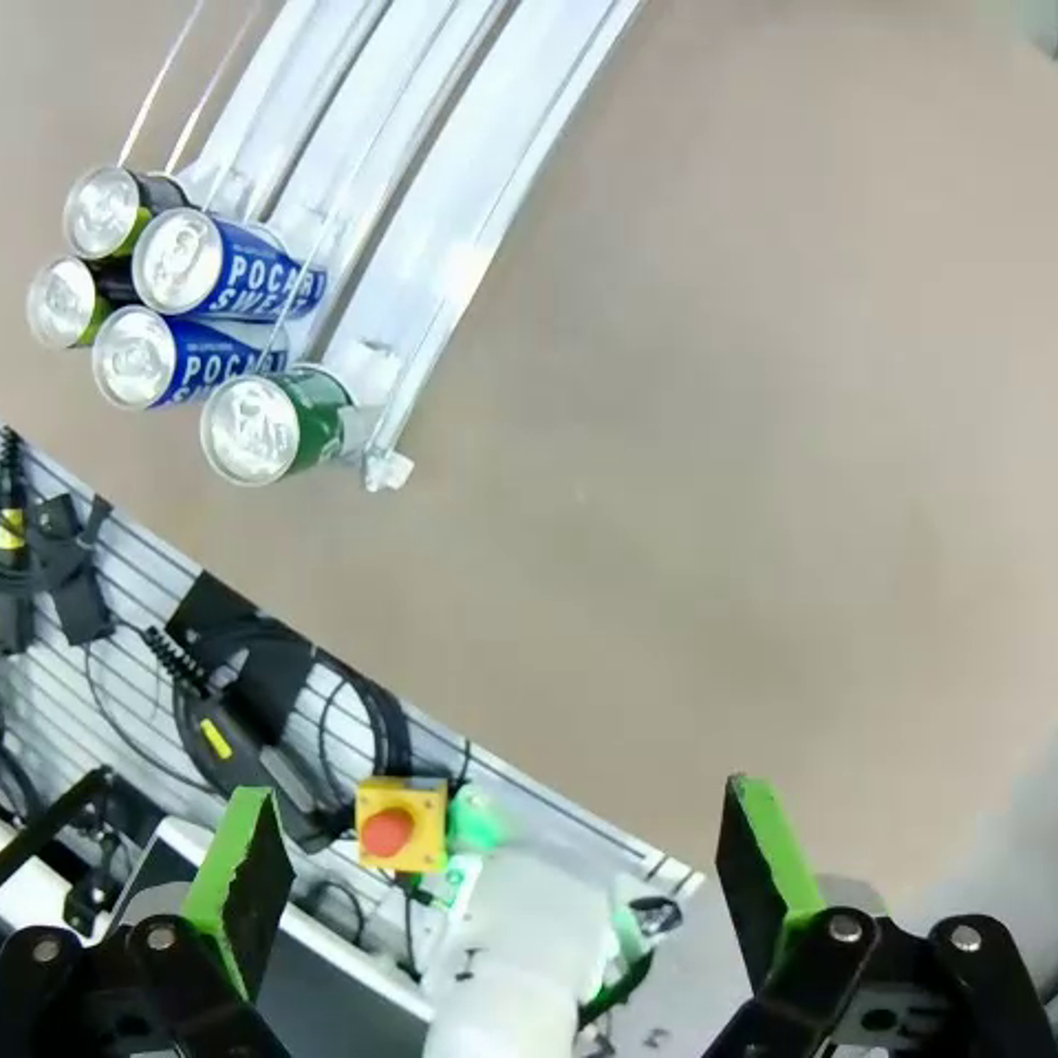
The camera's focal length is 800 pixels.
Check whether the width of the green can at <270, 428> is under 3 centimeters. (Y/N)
N
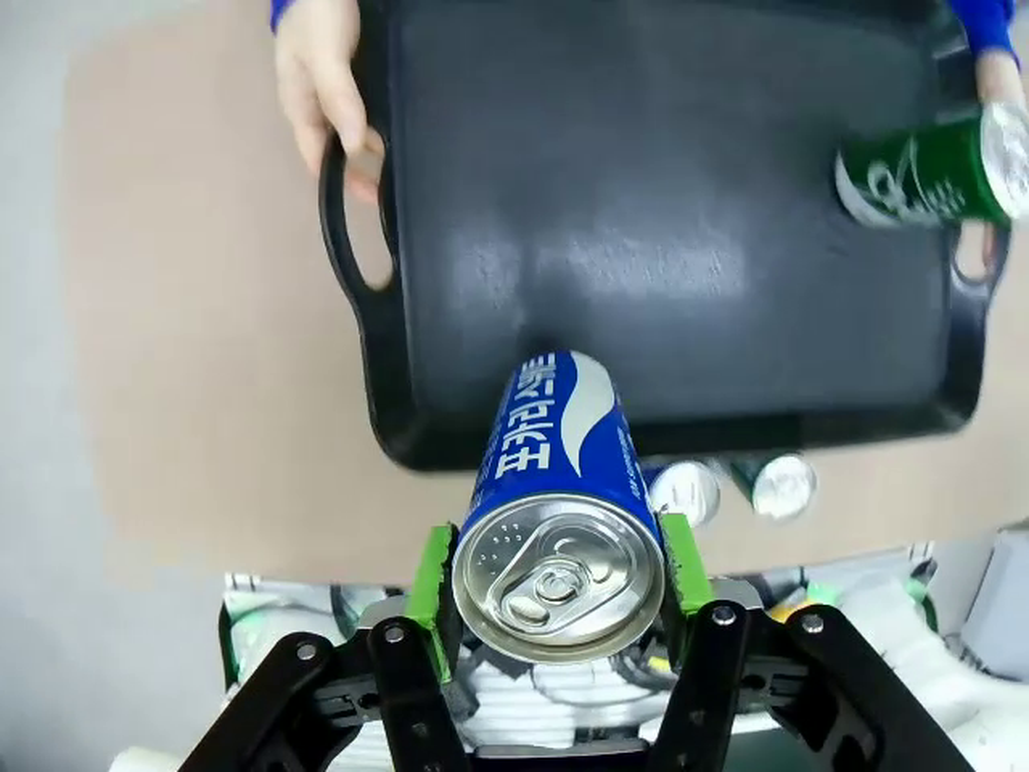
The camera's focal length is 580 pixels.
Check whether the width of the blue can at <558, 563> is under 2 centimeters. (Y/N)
N
